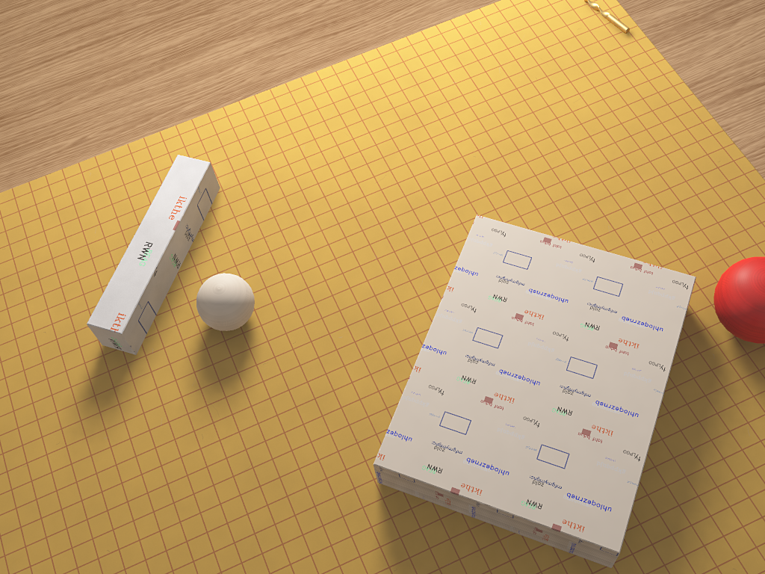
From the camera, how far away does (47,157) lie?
1.902 metres

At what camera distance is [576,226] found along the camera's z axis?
933 mm

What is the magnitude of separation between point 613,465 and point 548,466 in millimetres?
52

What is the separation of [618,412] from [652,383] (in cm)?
4.0

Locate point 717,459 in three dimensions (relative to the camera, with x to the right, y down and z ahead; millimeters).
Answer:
(286, 147, 807)

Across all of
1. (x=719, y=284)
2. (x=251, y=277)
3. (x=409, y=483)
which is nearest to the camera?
(x=409, y=483)

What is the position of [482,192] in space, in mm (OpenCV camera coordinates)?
(102, -96, 961)

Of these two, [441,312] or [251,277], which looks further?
[251,277]

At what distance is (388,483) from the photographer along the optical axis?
2.653ft

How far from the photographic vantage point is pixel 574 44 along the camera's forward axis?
3.443 feet

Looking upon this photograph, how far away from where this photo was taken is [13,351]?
91.1cm

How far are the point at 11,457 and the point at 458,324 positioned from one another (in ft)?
1.383

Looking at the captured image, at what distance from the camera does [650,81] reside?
1016 millimetres

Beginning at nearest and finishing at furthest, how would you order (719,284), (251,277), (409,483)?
(409,483) < (719,284) < (251,277)

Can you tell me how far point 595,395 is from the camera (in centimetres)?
79.1

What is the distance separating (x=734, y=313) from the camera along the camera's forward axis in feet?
2.681

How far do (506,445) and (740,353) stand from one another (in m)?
0.244

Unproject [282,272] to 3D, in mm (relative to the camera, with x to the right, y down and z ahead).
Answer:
(-98, -14, 932)

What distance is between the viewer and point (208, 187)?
96.1 cm

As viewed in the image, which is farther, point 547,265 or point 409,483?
point 547,265

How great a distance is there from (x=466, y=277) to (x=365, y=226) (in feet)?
0.467

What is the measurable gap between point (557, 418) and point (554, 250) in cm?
16.4
